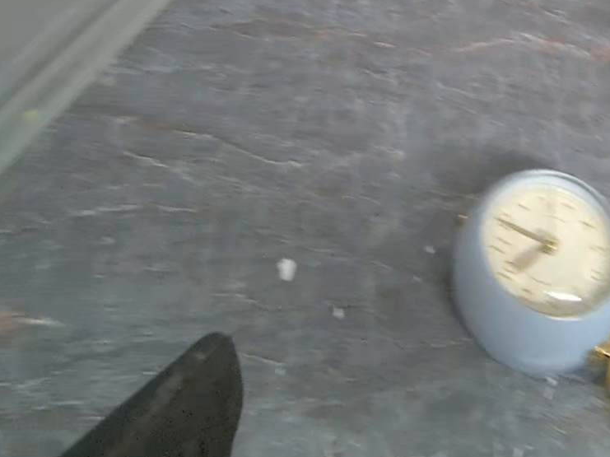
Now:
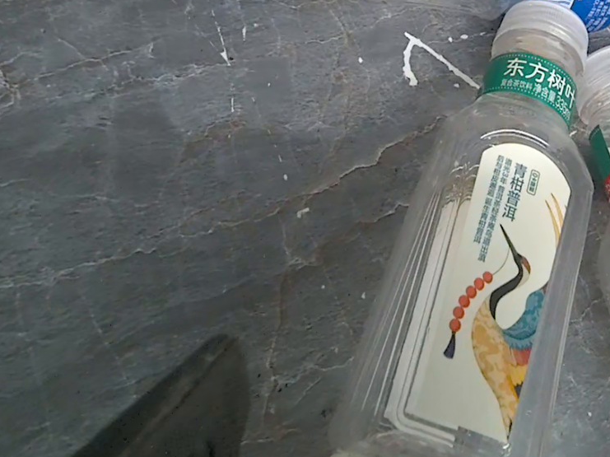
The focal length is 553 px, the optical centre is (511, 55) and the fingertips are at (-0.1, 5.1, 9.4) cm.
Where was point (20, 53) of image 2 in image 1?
[349, 441]
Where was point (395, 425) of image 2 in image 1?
out of view
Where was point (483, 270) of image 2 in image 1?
out of view
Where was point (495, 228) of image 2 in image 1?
out of view
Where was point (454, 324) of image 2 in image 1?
out of view
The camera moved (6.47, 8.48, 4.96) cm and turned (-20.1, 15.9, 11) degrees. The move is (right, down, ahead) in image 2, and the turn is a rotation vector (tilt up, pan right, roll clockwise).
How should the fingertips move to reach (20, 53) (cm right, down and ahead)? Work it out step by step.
In image 1: (349, 441)
Lens distortion: small
Without the rotation = (349, 441) rotated by (20.1, -15.9, -11) degrees = (266, 259)
Shift in x = 266 - 20 = 246 px
Pixels from centre = 266 - 511 = -245 px
Depth = (focal length × move right - pixels from centre × move ahead) / shift = (553 × 6.47 - (-245) × 4.96) / 246 = (3577.91 - (-1215.2)) / 246 = 4793.11 / 246 = 19.5 cm
Right of the camera = (x - centre x) × depth / focal length = (20 - 511) × 19.5 / 553 = -17.3 cm
Down from the camera = (y - centre y) × depth / focal length = (53 - 55) × 19.5 / 553 = -0.1 cm
From the fingertips = (right, down, depth) - fingertips = (-17.3, -0.1, 19.5) - (-0.1, 5.1, 9.4) = (-17.2, -5.2, 10.1) cm
Would closing now pinch that exact spot? no
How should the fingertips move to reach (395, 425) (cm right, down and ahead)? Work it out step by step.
In image 1: out of view, so can't triangulate
Depth by eye ≈ 14.0 cm
Right of the camera ≈ -2.9 cm
Down from the camera ≈ 8.8 cm
From the fingertips = (right, down, depth) - fingertips = (-2.9, 8.8, 14.0) - (-0.1, 5.1, 9.4) = (-2.8, 3.7, 4.6) cm
Would closing now pinch that exact spot? no
